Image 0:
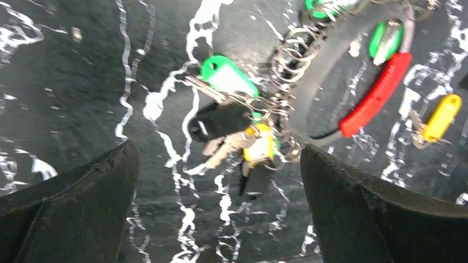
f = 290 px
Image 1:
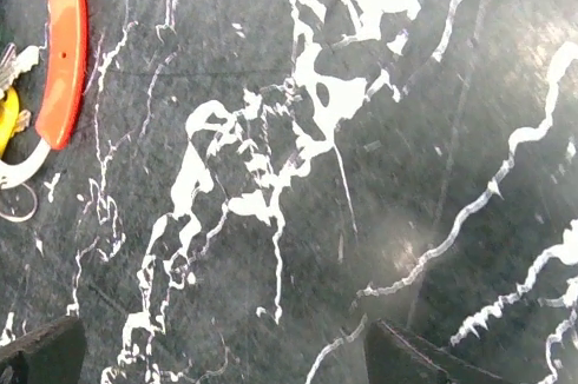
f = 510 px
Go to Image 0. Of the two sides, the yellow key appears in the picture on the right.
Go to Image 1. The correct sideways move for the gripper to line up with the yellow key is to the left.
